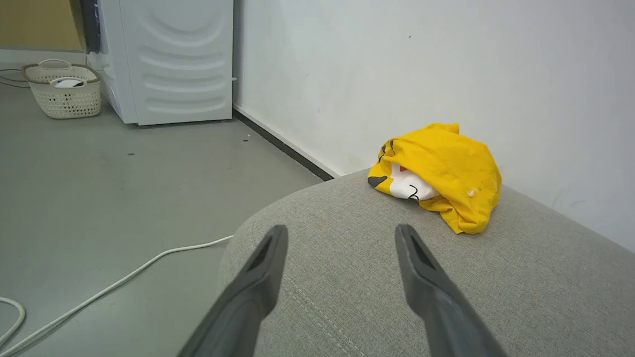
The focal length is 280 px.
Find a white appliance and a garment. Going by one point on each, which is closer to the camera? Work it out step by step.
White appliance: pixel (169, 55), depth: about 115.4 cm
Garment: pixel (443, 166), depth: about 36.7 cm
Comparison: 36.7 < 115.4
Closer to the camera: garment
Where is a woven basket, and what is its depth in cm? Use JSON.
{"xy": [64, 91], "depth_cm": 114.0}
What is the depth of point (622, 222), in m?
0.56
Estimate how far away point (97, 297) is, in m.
0.57
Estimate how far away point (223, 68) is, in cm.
133.4
